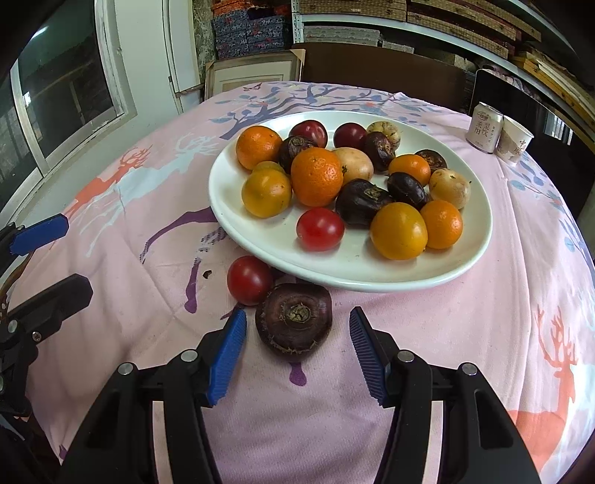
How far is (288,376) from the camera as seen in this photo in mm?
114

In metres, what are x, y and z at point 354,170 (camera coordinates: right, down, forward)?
(0.046, -0.069, 0.179)

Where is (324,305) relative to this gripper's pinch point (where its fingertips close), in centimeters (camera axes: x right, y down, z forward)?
(1.2, -0.8, -0.7)

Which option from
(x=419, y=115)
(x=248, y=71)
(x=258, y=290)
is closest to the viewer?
(x=258, y=290)

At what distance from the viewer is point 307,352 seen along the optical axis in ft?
0.355

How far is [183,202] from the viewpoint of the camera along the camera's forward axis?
0.209 m

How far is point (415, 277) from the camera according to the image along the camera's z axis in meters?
0.125

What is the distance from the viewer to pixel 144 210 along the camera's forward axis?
20.5 centimetres

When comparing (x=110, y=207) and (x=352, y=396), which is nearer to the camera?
(x=352, y=396)

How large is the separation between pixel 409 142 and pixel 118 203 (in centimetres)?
36.9

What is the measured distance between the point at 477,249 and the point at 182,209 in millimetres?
255

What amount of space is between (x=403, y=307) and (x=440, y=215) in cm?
6.8

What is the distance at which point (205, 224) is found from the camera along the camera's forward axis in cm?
19.0

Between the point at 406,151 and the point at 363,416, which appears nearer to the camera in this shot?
the point at 363,416

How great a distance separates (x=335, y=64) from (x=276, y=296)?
4.079 feet

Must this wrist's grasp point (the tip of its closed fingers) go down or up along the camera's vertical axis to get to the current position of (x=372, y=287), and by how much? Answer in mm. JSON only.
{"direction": "up", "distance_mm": 20}

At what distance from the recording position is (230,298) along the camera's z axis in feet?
0.477

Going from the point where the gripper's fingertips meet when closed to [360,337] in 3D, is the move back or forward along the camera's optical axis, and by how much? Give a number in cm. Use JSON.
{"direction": "back", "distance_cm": 2.8}

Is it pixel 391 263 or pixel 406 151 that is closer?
pixel 391 263

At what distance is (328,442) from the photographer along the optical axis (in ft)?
0.291

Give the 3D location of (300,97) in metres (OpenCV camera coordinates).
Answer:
(0.003, -0.348, 0.425)

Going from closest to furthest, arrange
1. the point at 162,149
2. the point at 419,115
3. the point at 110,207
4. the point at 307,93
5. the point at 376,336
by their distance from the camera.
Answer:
the point at 376,336, the point at 110,207, the point at 162,149, the point at 419,115, the point at 307,93

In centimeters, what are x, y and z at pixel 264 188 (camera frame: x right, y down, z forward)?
(-2.5, -4.6, 15.6)

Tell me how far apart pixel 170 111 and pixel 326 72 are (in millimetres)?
939

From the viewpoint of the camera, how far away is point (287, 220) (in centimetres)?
17.7

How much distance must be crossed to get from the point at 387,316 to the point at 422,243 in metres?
0.051

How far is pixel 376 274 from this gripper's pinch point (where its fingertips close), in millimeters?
56
